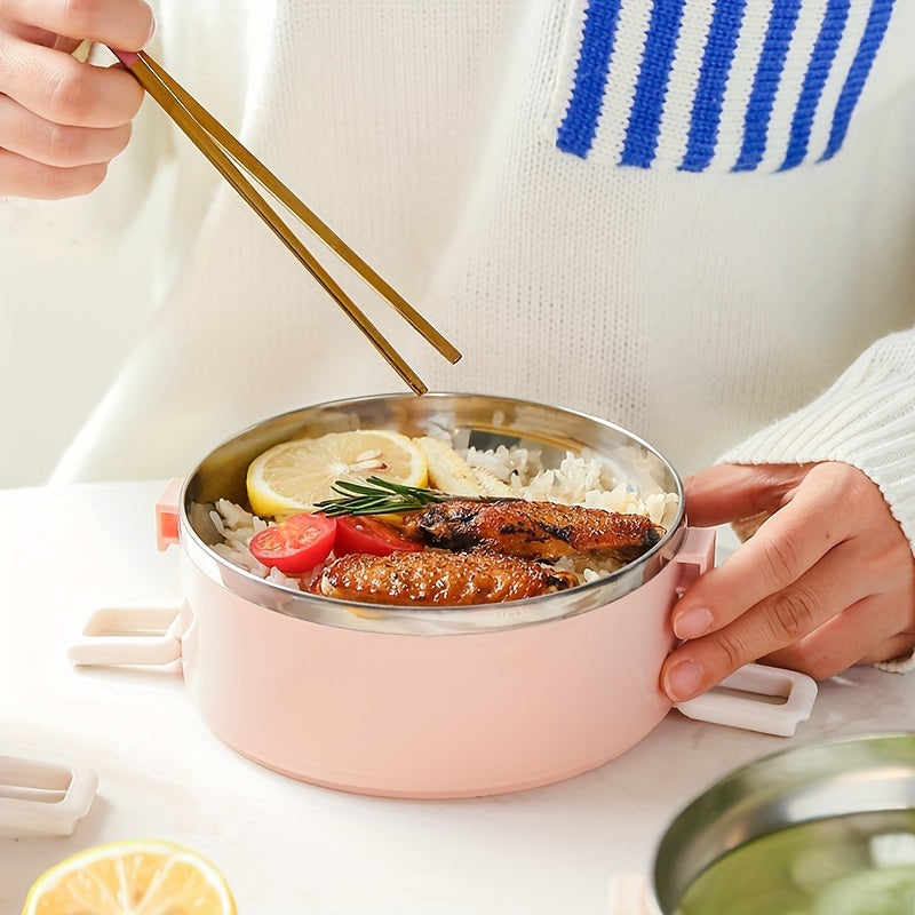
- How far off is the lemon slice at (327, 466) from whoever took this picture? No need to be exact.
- 62 centimeters
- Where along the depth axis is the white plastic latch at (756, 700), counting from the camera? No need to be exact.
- 59 centimeters
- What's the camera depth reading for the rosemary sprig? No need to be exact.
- 59 centimeters
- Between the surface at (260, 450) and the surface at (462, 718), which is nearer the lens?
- The surface at (462, 718)
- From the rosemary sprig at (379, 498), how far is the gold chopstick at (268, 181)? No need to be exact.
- 10 centimeters
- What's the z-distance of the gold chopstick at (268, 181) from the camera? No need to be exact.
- 56 centimeters
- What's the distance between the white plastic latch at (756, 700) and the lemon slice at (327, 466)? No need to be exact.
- 15 centimeters
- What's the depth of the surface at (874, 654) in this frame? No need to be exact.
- 61 centimeters
